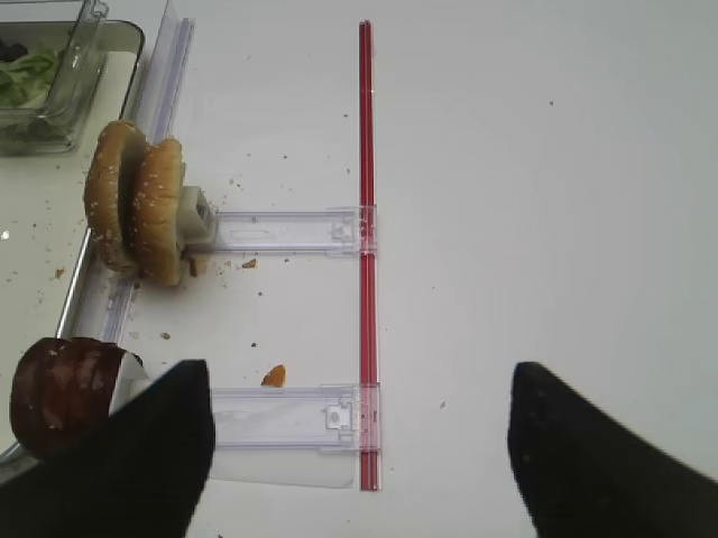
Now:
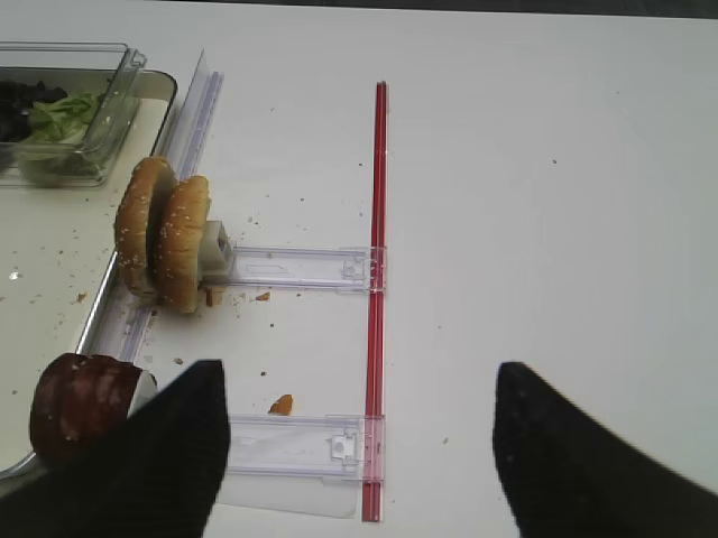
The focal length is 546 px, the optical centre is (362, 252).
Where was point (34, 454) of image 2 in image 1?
[18, 445]
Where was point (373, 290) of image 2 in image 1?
[363, 252]
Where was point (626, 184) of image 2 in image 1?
[628, 125]
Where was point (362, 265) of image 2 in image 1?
[352, 225]
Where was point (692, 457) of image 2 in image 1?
[694, 411]
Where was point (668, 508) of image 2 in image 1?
on the gripper
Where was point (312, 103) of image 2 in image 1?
[291, 49]
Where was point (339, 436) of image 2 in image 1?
[334, 406]
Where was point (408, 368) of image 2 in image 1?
[403, 332]
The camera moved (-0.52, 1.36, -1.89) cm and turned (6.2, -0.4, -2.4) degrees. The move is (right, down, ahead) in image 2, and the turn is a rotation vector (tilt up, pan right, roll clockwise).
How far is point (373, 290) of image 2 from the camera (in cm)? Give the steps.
In image 1: (363, 252)
Lens distortion: small
Without the rotation = (363, 252) rotated by (-6.2, 0.4, 2.4) degrees = (366, 311)
Shift in y = 311 - 290 = 21 px
Pixels from centre = 311 - 252 = 59 px
Depth = (focal length · move down - pixels from centre · move ahead) / shift = (546 · 1.36 - 59 · (-1.89)) / 21 = (742.56 - (-111.51)) / 21 = 854.07 / 21 = 40.7 cm
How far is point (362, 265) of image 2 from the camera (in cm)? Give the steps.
In image 1: (352, 225)
Lens distortion: small
Without the rotation = (352, 225) rotated by (-6.2, 0.4, 2.4) degrees = (356, 284)
Shift in y = 284 - 265 = 19 px
Pixels from centre = 284 - 252 = 32 px
Depth = (focal length · move down - pixels from centre · move ahead) / shift = (546 · 1.36 - 32 · (-1.89)) / 19 = (742.56 - (-60.48)) / 19 = 803.04 / 19 = 42.3 cm
